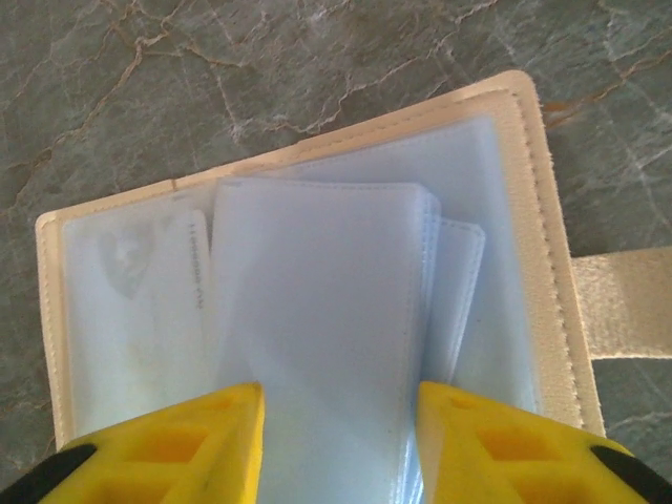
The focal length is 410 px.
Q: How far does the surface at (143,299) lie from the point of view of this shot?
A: 0.122 meters
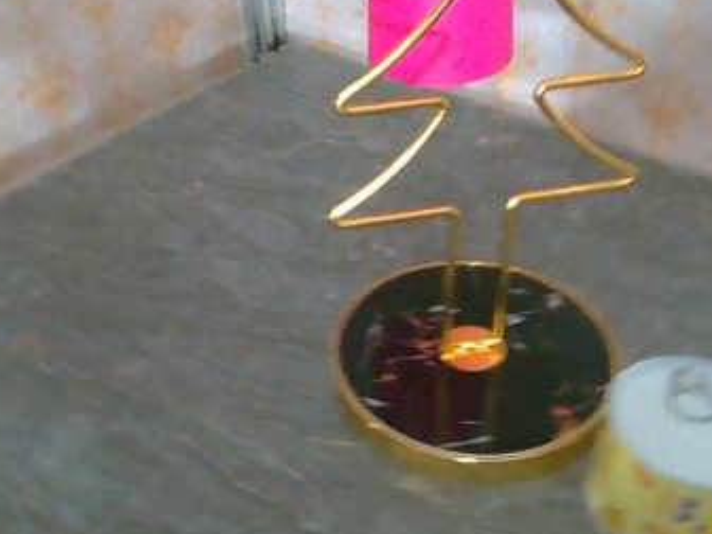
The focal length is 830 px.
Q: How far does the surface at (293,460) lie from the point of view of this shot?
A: 0.439 meters
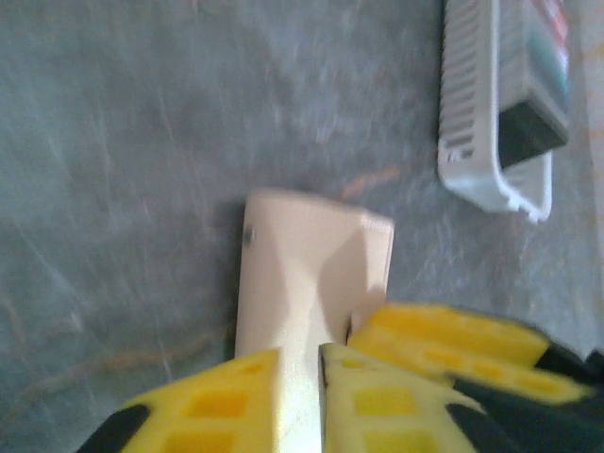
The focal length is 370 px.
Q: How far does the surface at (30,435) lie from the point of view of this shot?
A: 0.097 meters
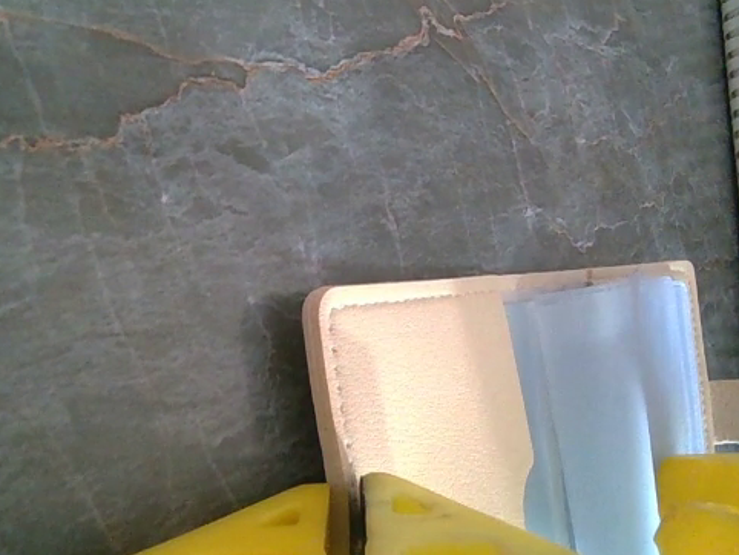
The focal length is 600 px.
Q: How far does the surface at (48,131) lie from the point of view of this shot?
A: 0.078 meters
